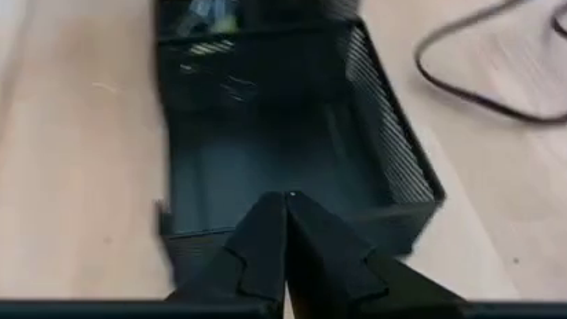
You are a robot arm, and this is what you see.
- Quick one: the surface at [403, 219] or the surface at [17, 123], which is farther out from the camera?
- The surface at [17, 123]
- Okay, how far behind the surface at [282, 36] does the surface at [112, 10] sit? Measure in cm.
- 8.9 cm
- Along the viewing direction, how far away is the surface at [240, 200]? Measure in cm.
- 21.6 cm
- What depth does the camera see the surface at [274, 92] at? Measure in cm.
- 23.7 cm
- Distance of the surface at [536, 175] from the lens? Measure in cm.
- 23.7 cm
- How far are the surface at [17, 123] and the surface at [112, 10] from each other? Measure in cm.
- 10.7 cm
